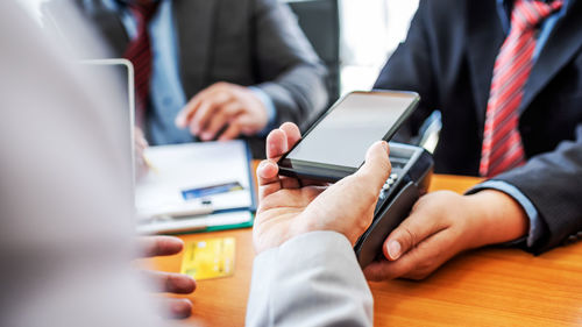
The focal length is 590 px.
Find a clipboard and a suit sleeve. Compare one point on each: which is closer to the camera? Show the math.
Clipboard: at (199, 179), depth ≈ 93.4 cm
Suit sleeve: at (310, 284), depth ≈ 51.2 cm
Compare the depths: 51.2 < 93.4
Closer: suit sleeve
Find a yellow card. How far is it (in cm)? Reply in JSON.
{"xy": [208, 258], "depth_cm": 74.0}
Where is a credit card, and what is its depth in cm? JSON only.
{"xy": [211, 190], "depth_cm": 89.6}
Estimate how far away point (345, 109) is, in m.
0.772
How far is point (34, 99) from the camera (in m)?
0.393
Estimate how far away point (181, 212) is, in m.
0.827
